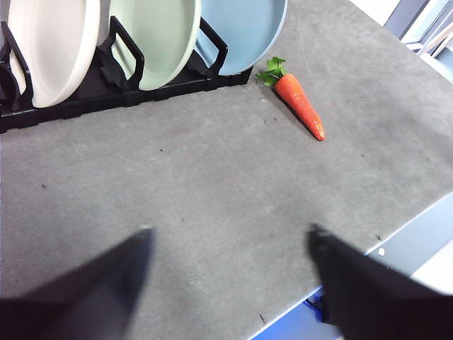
sideways move needed to align with the rack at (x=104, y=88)? [cm] -> left: 18.3
Find the gripper-frame vertical offset from the pointing axis to the rack. [cm] -> up: 1.9
fingertips to the rack, forward component along the tool axis only? [cm] Just the number. -> 36.1
